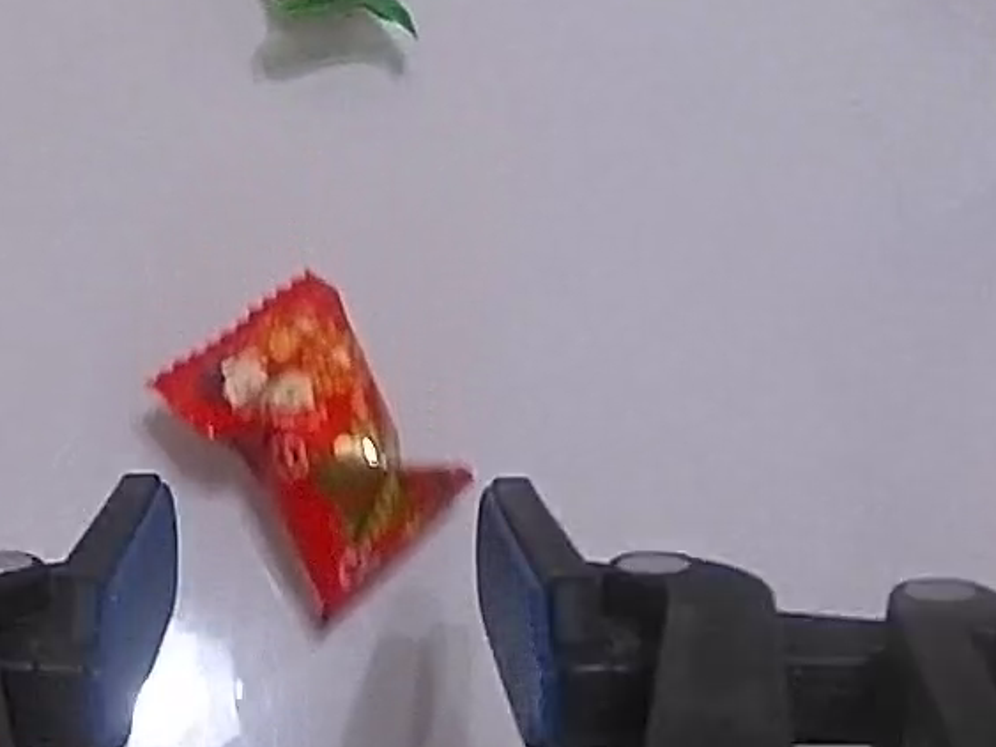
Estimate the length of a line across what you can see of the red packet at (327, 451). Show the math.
True size ~ 4.3 cm
Edge pixels: (235, 326), (400, 550)
Apparent size = sqrt((400 - 235)**2 + (550 - 326)**2) = 278 px
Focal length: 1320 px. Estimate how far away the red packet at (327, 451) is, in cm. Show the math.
Distance = focal length * true size / apparent size = 1320 * 4.3 / 278 = 20.4 cm
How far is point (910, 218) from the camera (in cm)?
27.3
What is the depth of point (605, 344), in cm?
23.8
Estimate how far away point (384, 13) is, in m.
0.258
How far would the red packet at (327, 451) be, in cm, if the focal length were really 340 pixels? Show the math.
Distance = focal length * true size / apparent size = 340 * 4.3 / 278 = 5.3 cm
